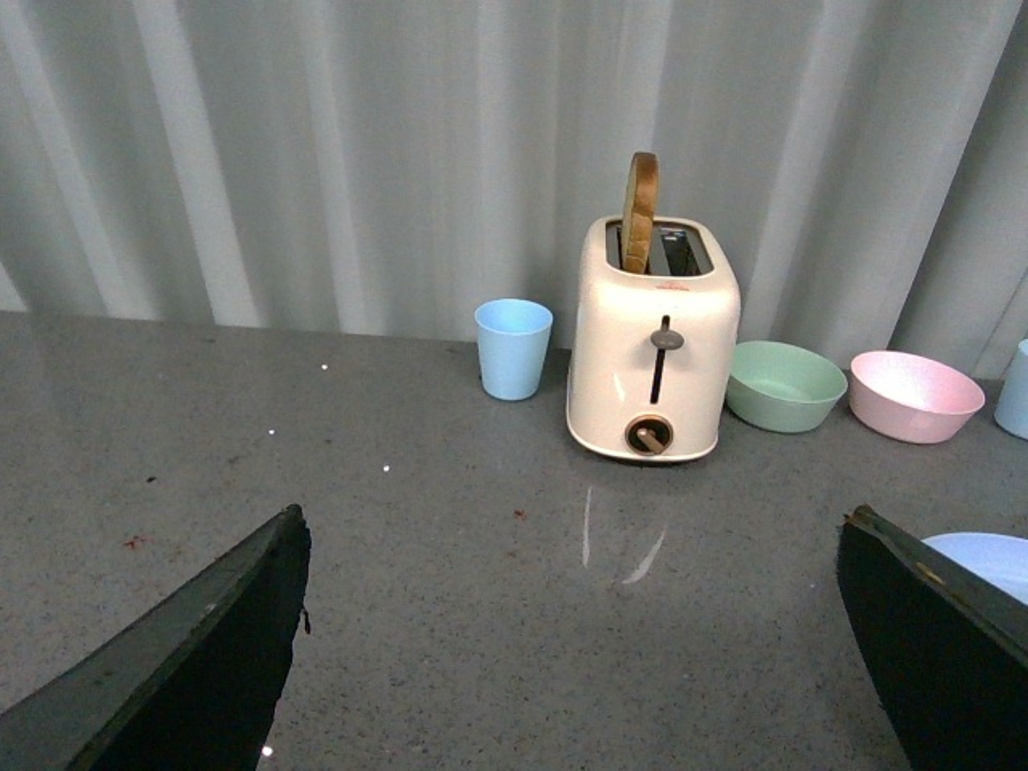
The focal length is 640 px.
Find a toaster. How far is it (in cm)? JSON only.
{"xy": [654, 330], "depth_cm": 48.9}
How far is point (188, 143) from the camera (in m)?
0.65
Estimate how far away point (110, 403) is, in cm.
62.8
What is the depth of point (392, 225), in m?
0.71
